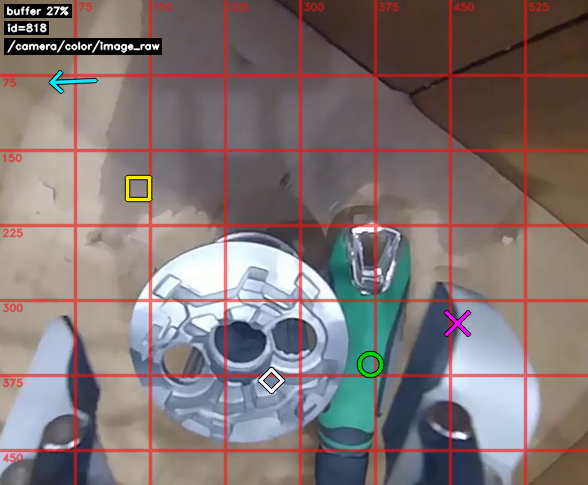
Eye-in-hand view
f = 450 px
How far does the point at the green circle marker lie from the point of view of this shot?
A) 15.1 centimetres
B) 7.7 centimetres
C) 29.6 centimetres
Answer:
A
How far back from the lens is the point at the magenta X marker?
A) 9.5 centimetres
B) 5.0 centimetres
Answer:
A
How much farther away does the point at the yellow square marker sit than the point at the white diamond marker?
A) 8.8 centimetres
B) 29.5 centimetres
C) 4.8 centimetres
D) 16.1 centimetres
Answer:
C
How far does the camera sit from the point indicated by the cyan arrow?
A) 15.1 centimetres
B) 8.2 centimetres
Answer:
A
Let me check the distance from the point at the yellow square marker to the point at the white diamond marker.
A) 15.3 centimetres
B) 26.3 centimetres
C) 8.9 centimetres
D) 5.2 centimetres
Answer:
C
